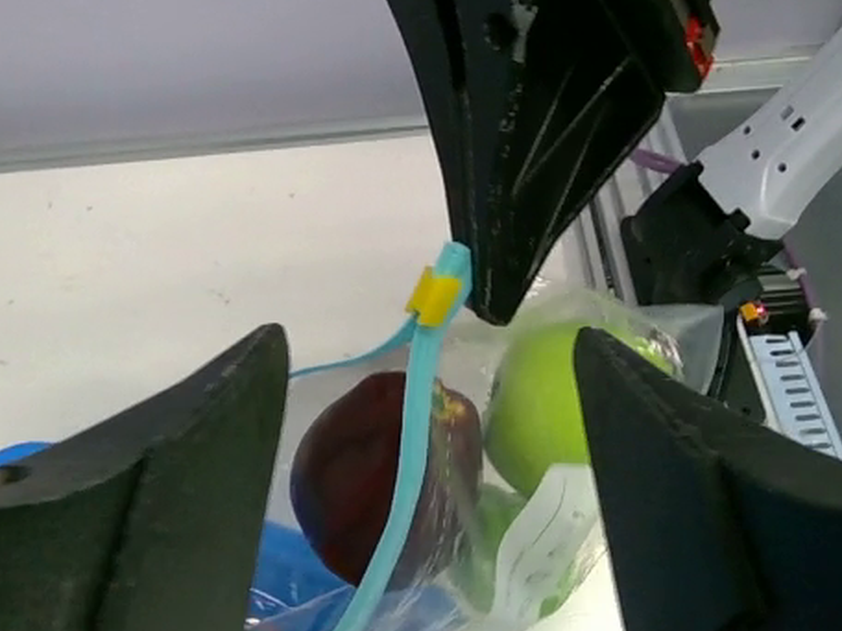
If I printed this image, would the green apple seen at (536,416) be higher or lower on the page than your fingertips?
lower
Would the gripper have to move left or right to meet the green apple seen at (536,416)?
right
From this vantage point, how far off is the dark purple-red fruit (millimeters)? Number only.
213
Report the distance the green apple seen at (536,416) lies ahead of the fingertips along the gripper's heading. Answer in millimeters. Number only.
45
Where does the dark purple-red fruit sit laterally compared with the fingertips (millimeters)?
left by 28
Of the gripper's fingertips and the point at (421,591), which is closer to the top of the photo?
the gripper's fingertips
